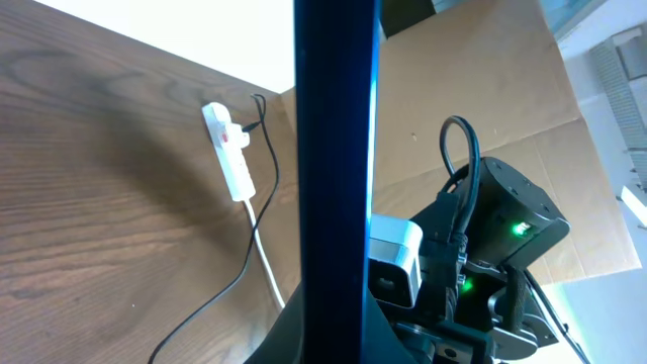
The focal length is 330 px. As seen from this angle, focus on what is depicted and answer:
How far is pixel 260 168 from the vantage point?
2.679ft

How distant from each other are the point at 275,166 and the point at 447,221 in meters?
0.77

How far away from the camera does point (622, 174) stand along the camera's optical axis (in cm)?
270.6

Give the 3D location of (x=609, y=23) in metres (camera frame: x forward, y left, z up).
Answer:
(2.444, -2.126, 1.191)

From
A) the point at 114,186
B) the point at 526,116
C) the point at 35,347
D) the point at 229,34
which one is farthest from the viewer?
the point at 526,116

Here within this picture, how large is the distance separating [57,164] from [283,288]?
0.48m

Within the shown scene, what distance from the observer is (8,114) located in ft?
1.12

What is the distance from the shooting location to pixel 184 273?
1.592 feet

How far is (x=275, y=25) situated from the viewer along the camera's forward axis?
0.73 m

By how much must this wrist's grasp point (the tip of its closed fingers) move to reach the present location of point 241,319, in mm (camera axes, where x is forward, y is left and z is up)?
(471, 146, -203)

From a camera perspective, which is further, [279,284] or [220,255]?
[279,284]

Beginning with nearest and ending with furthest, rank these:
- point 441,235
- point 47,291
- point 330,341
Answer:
point 330,341 → point 441,235 → point 47,291

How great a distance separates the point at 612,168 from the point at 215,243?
11.097 feet

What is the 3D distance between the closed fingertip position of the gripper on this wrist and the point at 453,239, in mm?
80

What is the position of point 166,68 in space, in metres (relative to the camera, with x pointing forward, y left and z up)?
(0.609, 0.298, 0.213)

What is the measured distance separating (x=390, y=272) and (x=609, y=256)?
99.5 centimetres

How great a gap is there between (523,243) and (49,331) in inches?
16.55

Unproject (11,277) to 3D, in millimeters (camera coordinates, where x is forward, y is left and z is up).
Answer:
(300, 290, -88)

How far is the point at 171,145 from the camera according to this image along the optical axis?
552mm

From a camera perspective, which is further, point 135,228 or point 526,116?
point 526,116

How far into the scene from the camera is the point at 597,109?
272.5 centimetres

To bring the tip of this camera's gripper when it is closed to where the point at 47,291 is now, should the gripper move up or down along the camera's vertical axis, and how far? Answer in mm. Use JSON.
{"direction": "down", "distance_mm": 74}

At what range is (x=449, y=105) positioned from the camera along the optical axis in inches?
36.38

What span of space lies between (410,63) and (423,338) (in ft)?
2.97

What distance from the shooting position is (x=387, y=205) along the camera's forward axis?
102.7 centimetres

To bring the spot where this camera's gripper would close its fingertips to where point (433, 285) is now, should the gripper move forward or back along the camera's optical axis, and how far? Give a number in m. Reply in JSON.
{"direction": "forward", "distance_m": 0.063}

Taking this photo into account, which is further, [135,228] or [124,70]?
[124,70]
